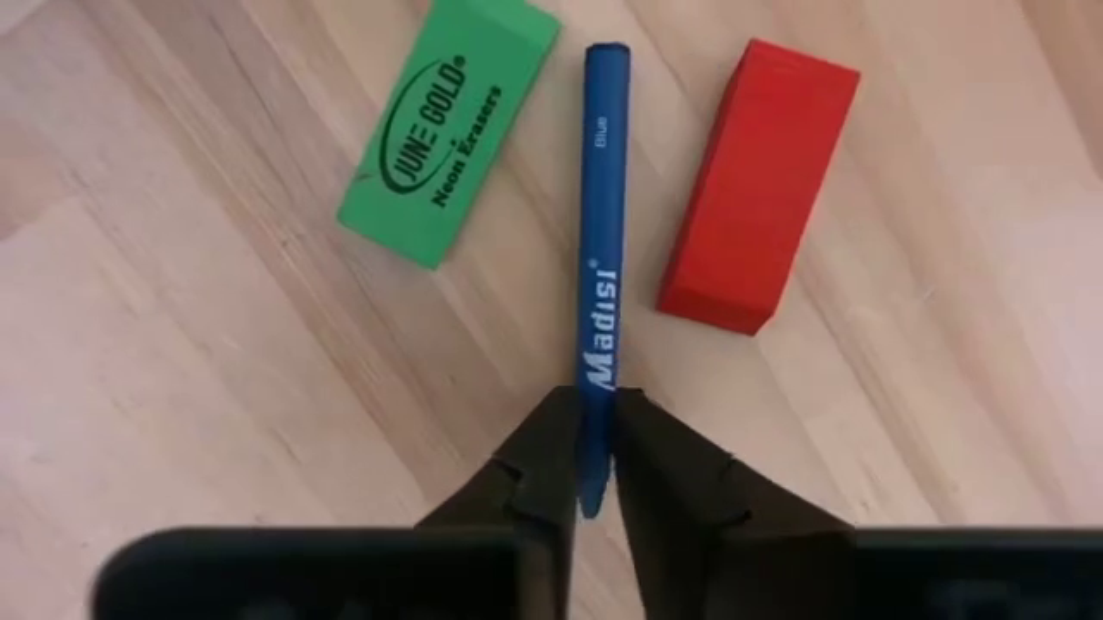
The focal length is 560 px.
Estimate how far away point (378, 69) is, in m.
0.098
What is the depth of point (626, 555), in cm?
11.8
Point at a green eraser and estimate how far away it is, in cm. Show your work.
Pixel: (488, 37)
Edge pixels: (392, 93), (498, 146)
Span in pixels = √((498 − 392)² + (146 − 93)²) = 119 px
Real span ≈ 2.0 cm
Depth = focal length × real span ÷ span in pixels = 560 × 2.0 ÷ 119 = 9.4 cm
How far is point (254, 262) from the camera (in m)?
0.104
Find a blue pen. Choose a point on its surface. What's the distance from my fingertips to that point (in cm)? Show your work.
Where the fingertips would meet: pixel (600, 409), depth ≈ 10.9 cm
Blue pen: pixel (607, 57), depth ≈ 9.2 cm
Forward = object depth − fingertip depth = 9.2 − 10.9 = -1.7 cm
Right of the fingertips ≈ 0.0 cm
Down from the fingertips ≈ -6.1 cm
Total distance = √(forward² + right² + down²) = √((-1.7)² + 0.0² + (-6.1)²) = 6.3 cm
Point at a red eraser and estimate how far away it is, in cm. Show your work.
Pixel: (790, 92)
Edge pixels: (706, 322), (803, 56)
Span in pixels = √((803 − 706)² + (322 − 56)²) = 283 px
Real span ≈ 4.8 cm
Depth = focal length × real span ÷ span in pixels = 560 × 4.8 ÷ 283 = 9.5 cm
